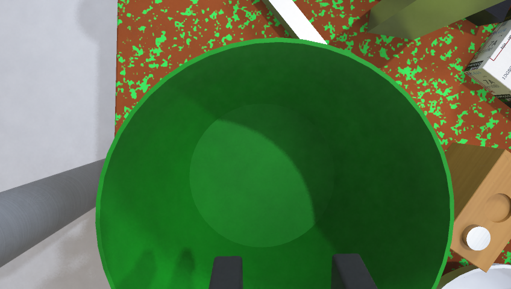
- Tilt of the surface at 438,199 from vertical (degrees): 1°
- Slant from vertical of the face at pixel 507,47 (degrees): 90°
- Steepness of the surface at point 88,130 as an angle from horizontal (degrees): 0°
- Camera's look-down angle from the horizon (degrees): 85°
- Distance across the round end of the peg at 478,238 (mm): 20mm
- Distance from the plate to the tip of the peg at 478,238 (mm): 7mm
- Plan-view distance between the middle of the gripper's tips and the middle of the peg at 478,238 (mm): 187mm
